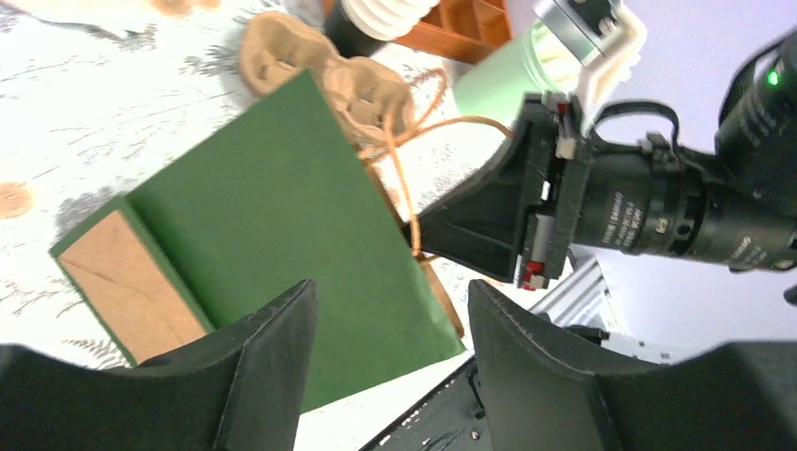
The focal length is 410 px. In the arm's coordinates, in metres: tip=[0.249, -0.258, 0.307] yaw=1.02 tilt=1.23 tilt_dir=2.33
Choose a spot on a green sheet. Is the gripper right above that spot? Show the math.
Green sheet: at (264, 215)
Spot straight below the gripper: (213, 318)
Gap right in the image: about -0.007 m (as if seen from straight overhead; perspective puts the point's pixel right of the landing spot)
Gap up in the image: about 0.060 m
Image right, in the arm's axes = (cos(yaw), sin(yaw)) = (cos(1.02), sin(1.02)) = (0.523, 0.852)
Image up, in the arm's axes = (-sin(yaw), cos(yaw)) = (-0.852, 0.523)
Move = gap right * image right + gap up * image up = -0.007 * (0.523, 0.852) + 0.060 * (-0.852, 0.523) = (-0.055, 0.025) m
Goal = tip + move = (0.249, -0.258) + (-0.055, 0.025) = (0.194, -0.233) m
Distance to move = sqrt((-0.055)^2 + 0.025^2) = 0.060 m
Lined up (within 0.02 m)? 0.060 >= 0.02, so no
